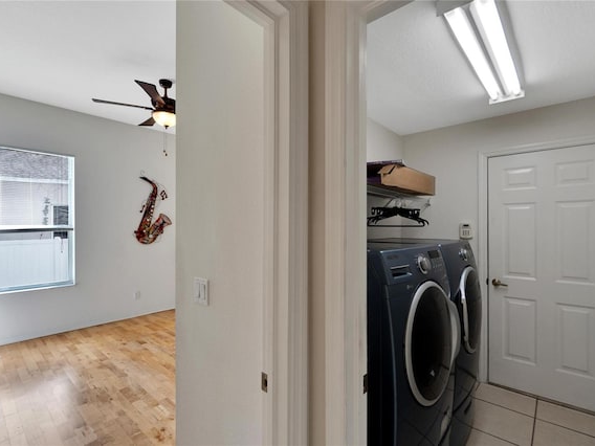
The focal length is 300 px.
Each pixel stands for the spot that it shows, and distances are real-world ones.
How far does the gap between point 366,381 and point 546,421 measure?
225cm

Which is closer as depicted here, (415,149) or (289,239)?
(289,239)

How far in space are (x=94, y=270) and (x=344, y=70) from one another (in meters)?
4.23

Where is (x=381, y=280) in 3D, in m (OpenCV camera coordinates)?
(0.32, 0.22, 1.15)

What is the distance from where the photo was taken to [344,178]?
2.78ft

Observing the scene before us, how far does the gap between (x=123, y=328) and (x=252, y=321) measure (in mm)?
3653

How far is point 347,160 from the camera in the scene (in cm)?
85

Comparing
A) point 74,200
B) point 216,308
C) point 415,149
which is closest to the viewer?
point 216,308

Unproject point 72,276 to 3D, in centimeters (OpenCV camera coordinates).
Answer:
(-273, 66, 381)

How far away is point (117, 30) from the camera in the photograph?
2.17m

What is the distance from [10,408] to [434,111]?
394cm

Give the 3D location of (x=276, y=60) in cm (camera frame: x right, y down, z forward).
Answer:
(-6, -47, 88)

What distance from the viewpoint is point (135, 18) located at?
80.1 inches

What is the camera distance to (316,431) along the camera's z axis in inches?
35.9

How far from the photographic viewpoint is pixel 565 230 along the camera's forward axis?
2.31 m

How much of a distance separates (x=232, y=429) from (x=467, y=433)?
1.63 metres

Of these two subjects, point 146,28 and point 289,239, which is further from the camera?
point 146,28

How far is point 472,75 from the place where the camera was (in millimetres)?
1935

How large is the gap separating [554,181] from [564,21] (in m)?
1.40

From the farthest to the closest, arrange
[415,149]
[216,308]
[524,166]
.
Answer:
[415,149] > [524,166] > [216,308]

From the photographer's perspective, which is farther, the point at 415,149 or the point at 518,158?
the point at 415,149

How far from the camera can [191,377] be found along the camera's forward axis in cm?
133

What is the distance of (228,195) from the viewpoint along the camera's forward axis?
112 cm
